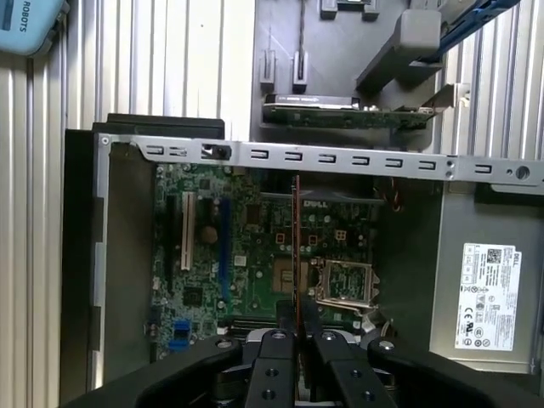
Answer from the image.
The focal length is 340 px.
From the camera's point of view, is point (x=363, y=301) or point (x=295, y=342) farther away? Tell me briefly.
Point (x=363, y=301), it's more distant.
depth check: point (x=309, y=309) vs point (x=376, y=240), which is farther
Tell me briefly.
Point (x=376, y=240) is further.
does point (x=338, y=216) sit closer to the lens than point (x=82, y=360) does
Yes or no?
no
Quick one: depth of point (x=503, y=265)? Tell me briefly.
It's about 24 cm away.
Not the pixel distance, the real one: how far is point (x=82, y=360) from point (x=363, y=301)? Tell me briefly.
Roughly 27 cm in a straight line.
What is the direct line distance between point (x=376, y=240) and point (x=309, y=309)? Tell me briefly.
Straight line: 25 cm.
